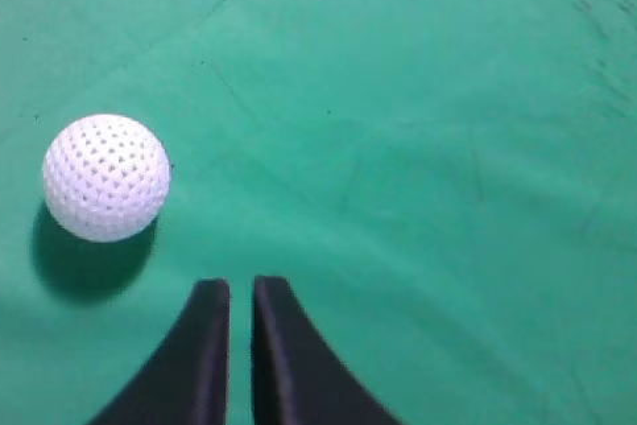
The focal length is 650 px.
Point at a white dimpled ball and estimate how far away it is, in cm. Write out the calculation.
Position in the image: (106, 164)
Endpoints: (44, 178), (169, 178)
Span in the image = 169 − 44 = 125 px
True span ≈ 3.8 cm
Distance from the camera = focal length × true span / span in the image = 650 × 3.8 / 125 = 19.8 cm
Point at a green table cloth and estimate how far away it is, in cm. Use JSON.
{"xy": [387, 65], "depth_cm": 24.3}
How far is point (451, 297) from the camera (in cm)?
23.4
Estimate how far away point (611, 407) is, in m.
0.235
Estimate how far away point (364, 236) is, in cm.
23.4
